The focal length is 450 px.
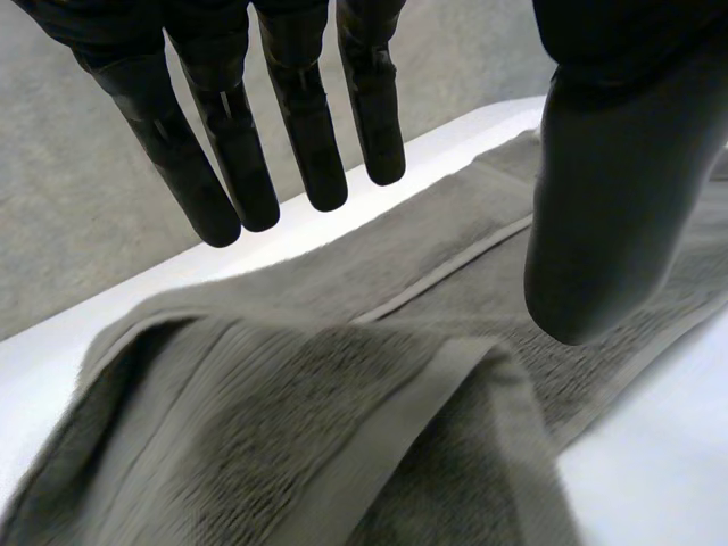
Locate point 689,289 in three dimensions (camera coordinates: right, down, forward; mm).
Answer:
(150, 6, 205)

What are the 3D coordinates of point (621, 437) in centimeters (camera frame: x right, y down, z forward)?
(9.3, 5.8, 16.0)

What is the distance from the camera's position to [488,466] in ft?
0.496

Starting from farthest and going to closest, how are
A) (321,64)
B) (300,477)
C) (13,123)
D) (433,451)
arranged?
(321,64), (13,123), (433,451), (300,477)

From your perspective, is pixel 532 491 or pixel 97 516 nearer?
pixel 532 491

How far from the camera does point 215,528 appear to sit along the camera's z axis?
120 millimetres

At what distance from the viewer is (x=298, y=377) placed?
166mm

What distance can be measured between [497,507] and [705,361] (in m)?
0.110

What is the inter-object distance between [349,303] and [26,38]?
0.499 meters

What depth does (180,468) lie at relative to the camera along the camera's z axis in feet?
0.480

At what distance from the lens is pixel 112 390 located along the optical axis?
8.07 inches

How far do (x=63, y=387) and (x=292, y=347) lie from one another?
0.974 feet

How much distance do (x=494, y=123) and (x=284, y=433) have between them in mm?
666

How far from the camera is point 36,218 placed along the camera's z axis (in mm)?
524

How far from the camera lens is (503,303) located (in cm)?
24.7

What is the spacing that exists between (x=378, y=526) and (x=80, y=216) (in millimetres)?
567

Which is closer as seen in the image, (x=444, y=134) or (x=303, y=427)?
(x=303, y=427)

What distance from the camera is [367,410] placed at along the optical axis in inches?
5.74

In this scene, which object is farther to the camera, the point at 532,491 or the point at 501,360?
the point at 501,360

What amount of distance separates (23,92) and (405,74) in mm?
552

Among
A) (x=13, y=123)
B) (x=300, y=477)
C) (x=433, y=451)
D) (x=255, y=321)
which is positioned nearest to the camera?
(x=300, y=477)

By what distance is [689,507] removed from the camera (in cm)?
13.3

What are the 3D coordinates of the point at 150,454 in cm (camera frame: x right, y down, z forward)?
(-8.2, 6.8, 17.0)
